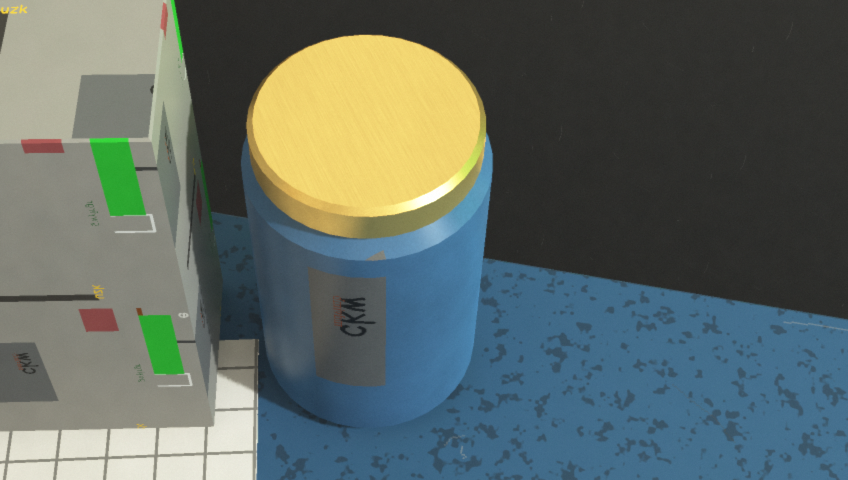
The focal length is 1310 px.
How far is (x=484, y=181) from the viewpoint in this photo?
417mm

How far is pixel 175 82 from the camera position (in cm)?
40.4

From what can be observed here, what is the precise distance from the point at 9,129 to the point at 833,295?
0.696 metres

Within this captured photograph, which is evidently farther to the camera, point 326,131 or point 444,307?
point 444,307

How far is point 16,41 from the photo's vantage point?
14.79 inches

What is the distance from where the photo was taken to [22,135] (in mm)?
355

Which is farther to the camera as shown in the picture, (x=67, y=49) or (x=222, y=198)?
(x=222, y=198)

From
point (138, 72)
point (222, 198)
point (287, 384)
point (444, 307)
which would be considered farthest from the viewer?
point (222, 198)

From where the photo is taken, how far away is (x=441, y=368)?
1.550ft

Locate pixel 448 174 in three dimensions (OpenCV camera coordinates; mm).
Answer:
(7, -20, 395)

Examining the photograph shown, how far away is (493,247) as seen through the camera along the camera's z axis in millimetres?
952

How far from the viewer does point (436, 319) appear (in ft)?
1.447

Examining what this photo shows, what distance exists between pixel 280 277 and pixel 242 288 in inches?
4.19

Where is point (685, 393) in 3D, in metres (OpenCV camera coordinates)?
(0.101, 0.059, 0.507)

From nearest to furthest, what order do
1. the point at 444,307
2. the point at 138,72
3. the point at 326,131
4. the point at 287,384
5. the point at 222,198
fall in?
the point at 138,72 < the point at 326,131 < the point at 444,307 < the point at 287,384 < the point at 222,198

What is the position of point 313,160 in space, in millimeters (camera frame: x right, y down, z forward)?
(-33, -24, 396)

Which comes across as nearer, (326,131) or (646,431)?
(326,131)

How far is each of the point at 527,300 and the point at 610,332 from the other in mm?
36

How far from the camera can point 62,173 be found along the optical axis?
36.6 centimetres

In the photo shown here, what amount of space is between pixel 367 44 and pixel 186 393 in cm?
14.2

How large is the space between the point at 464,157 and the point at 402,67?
4.1 cm

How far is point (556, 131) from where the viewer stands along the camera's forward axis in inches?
33.00

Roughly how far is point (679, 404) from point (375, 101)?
0.594 feet
